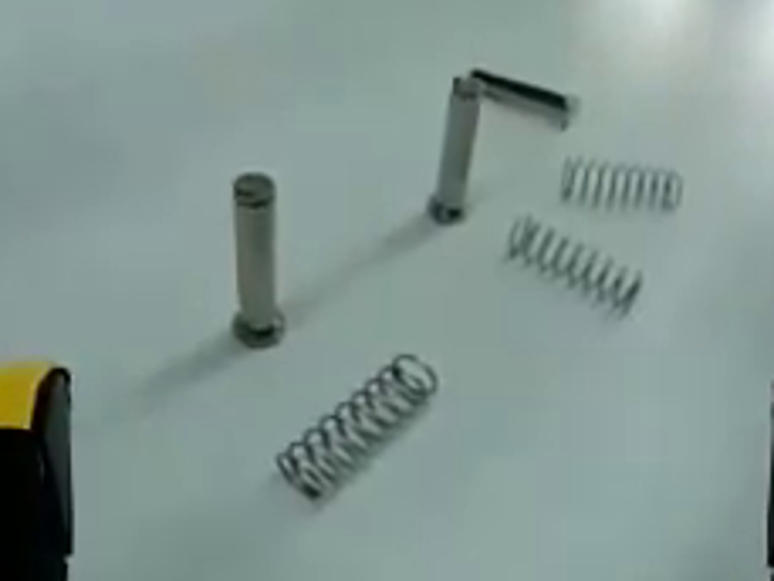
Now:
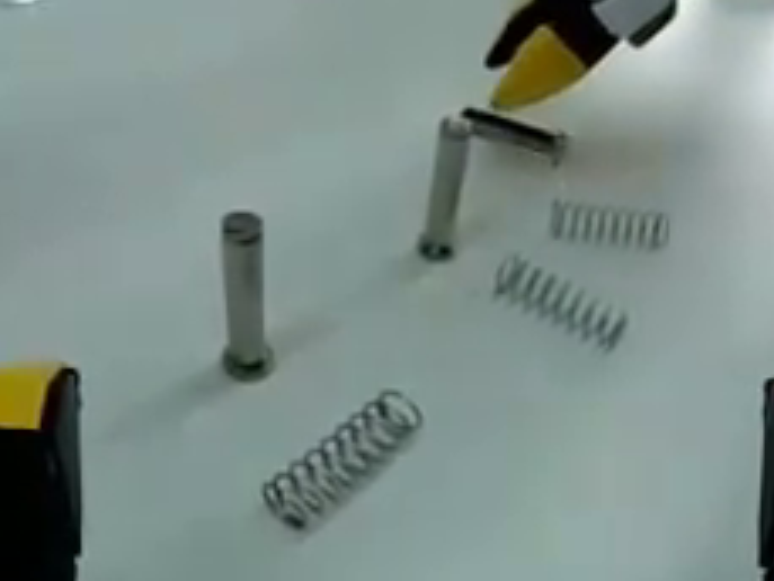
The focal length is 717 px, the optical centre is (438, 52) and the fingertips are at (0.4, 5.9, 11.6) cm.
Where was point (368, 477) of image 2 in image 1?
[383, 444]
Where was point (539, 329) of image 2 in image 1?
[552, 291]
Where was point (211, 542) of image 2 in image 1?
[223, 513]
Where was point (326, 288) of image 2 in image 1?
[337, 251]
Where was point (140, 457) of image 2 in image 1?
[150, 430]
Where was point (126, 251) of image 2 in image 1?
[130, 226]
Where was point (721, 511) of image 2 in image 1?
[731, 483]
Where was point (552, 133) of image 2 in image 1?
[562, 94]
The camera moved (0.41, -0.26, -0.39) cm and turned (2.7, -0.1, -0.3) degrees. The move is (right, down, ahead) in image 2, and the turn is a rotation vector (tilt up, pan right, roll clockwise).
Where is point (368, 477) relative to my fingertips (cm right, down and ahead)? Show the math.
In image 1: (383, 444)
Lens distortion: too large to triangulate
Estimated depth ≈ 17.9 cm
Right of the camera ≈ -2.0 cm
Down from the camera ≈ 12.2 cm
From the fingertips = (right, down, depth) - fingertips = (-2.0, 12.2, 17.9) - (0.4, 5.9, 11.6) = (-2.4, 6.3, 6.3) cm
If I closed now, would that point be between the fingertips? no
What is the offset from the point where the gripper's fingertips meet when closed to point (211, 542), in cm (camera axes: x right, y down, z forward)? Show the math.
In image 1: (223, 513)
Lens distortion: too large to triangulate
Estimated depth ≈ 15.0 cm
Right of the camera ≈ -6.0 cm
Down from the camera ≈ 13.0 cm
From the fingertips = (right, down, depth) - fingertips = (-6.0, 13.0, 15.0) - (0.4, 5.9, 11.6) = (-6.4, 7.1, 3.4) cm
If I closed now, would that point be between the fingertips? no
